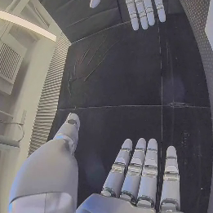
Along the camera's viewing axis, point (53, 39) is 1.6 meters out.
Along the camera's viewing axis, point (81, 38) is 1.4 meters out.
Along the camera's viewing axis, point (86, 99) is 1.0 meters out.
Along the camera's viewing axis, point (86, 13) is 1.1 meters out.
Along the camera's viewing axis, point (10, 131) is 1.4 meters out.
